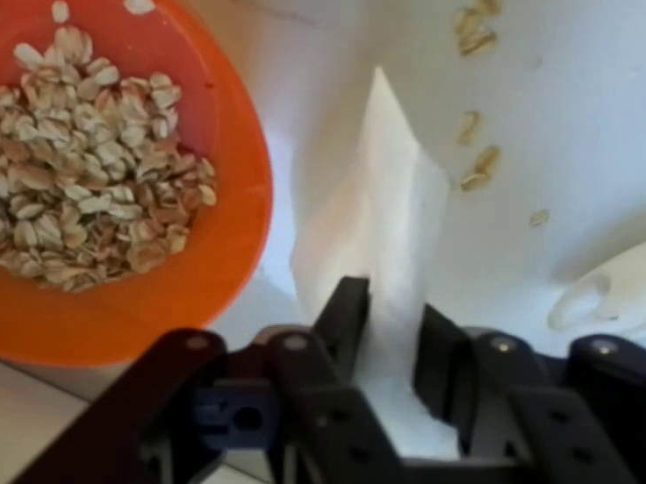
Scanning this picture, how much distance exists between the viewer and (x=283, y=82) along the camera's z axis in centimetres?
18.7

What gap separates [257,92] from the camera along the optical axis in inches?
7.43

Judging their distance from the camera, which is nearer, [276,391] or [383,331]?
[276,391]

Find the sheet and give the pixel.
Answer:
[383,217]

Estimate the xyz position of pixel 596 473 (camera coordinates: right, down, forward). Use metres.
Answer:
(0.035, 0.030, 0.089)

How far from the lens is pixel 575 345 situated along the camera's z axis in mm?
130

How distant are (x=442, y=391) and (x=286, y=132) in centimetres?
10.0

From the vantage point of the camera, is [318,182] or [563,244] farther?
[563,244]

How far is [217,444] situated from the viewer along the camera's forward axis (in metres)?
0.11

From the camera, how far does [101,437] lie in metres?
0.09

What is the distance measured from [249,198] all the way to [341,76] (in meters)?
0.04

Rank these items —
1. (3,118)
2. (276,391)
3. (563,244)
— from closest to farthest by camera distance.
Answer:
(276,391)
(3,118)
(563,244)

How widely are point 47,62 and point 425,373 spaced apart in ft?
0.44

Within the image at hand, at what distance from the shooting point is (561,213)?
0.22 metres

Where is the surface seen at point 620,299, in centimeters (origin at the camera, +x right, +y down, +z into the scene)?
(9.4, 1.8, 21.8)

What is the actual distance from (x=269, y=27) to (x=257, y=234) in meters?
0.06

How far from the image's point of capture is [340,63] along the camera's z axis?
18.6 cm

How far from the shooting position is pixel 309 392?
10.5 cm
